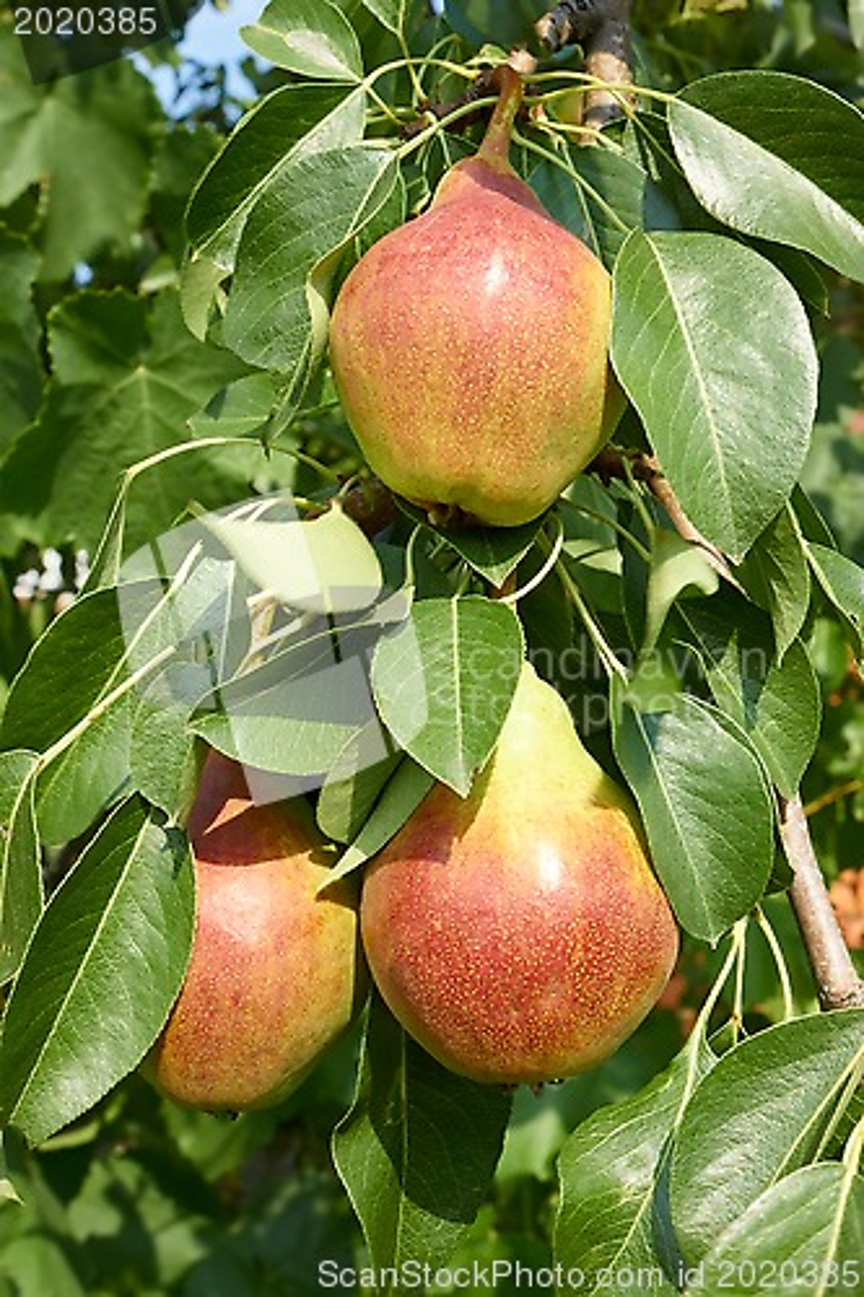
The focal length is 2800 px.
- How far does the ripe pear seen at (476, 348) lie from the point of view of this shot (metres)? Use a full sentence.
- The depth of the ripe pear seen at (476, 348) is 0.674 metres.
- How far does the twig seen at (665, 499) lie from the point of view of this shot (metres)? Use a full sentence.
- The depth of the twig seen at (665, 499) is 0.766 metres.
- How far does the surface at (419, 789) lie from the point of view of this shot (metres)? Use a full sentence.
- The depth of the surface at (419, 789) is 0.711 metres.
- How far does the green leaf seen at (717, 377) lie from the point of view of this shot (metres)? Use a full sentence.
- The depth of the green leaf seen at (717, 377) is 0.691 metres.
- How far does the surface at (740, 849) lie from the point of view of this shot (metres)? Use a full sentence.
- The depth of the surface at (740, 849) is 0.706 metres.
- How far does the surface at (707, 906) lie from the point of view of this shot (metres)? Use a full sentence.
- The depth of the surface at (707, 906) is 0.706 metres.
